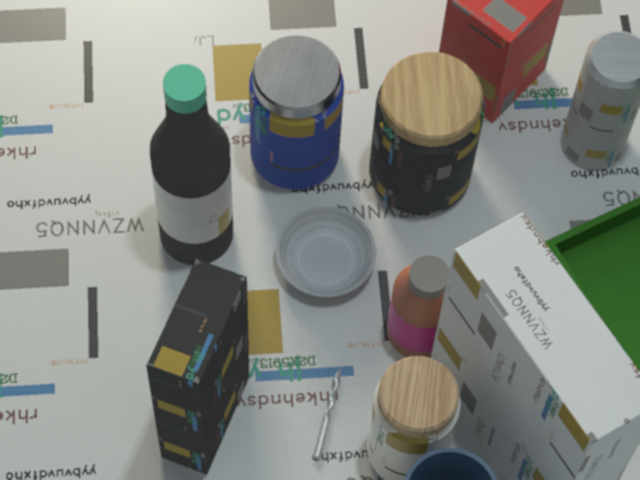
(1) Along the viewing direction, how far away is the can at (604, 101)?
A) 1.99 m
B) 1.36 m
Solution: B) 1.36 m
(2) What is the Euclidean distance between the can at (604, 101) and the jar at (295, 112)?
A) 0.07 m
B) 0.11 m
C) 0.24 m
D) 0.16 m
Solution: C) 0.24 m
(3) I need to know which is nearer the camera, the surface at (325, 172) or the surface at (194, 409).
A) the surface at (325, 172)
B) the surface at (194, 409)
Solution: B) the surface at (194, 409)
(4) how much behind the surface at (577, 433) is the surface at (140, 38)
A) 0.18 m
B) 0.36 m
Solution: B) 0.36 m
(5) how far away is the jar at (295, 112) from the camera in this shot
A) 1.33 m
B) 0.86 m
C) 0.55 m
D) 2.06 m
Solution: A) 1.33 m
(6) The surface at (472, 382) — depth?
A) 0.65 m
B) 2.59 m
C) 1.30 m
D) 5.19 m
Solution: C) 1.30 m
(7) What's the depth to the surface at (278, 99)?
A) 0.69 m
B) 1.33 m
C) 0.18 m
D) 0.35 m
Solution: B) 1.33 m
